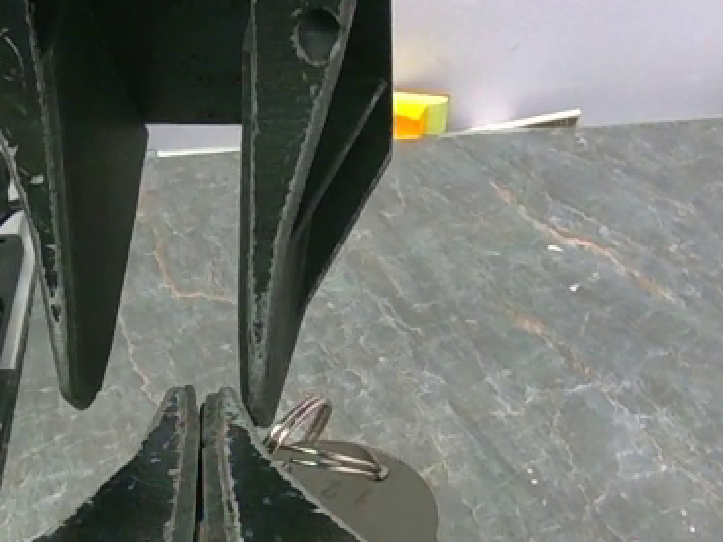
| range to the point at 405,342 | 562 millimetres |
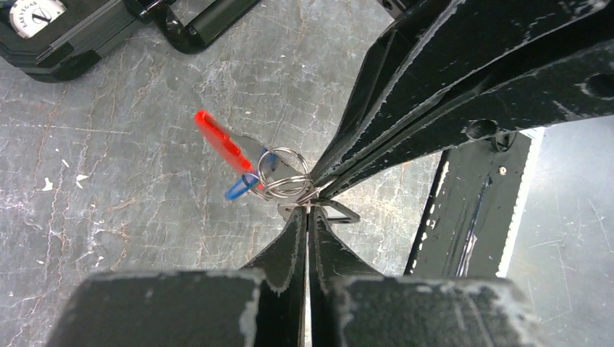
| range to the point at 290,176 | 157 millimetres |
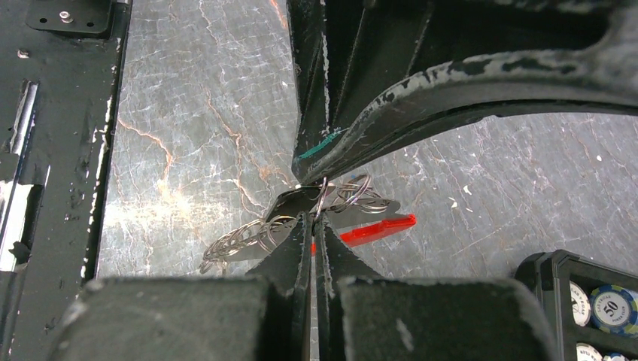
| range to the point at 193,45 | 346 millimetres |
